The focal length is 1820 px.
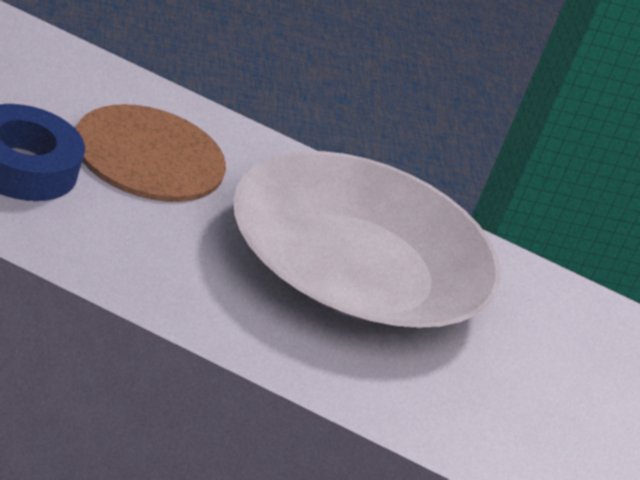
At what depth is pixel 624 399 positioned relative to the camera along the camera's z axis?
3.244 feet

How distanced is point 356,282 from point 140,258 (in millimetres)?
120

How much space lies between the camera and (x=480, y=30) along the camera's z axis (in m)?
3.702

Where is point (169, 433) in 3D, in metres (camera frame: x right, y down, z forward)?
(-0.078, 0.100, 0.940)

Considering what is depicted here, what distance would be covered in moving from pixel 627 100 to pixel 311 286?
1.342 meters

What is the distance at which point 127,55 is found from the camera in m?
3.206

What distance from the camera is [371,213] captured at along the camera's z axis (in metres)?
1.048

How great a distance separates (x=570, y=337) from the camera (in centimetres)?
102.0

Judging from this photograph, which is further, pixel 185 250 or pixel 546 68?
pixel 546 68

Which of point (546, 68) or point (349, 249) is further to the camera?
point (546, 68)

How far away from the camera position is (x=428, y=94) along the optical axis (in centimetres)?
342.3

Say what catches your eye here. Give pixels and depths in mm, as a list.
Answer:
- coaster [151,153]: 1033 mm

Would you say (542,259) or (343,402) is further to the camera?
(542,259)

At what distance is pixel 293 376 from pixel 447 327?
113 mm

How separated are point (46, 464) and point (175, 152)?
7.57 inches

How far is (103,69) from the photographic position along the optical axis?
43.20 inches

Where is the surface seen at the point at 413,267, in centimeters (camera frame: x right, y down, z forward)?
(5.2, 1.5, 102.1)

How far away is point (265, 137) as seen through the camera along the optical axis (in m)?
1.091
